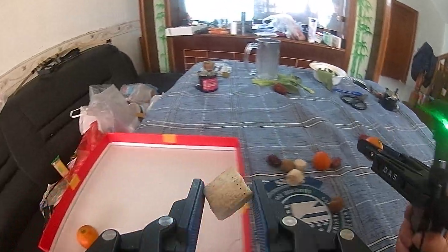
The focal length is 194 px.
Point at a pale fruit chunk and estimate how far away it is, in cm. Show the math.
Position in the image: (227, 197)
Opposite edges: (209, 206), (244, 181)
Span in the image = sqrt((244 - 209)^2 + (206 - 181)^2) = 43 px
True span ≈ 2.6 cm
Distance from the camera = focal length * true span / span in the image = 194 * 2.6 / 43 = 11.7 cm
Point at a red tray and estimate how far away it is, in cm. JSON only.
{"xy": [179, 138], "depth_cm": 33.6}
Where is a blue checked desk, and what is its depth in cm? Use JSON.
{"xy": [292, 116], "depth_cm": 44.4}
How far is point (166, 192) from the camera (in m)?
0.259
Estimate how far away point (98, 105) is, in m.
0.650
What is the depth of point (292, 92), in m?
0.555
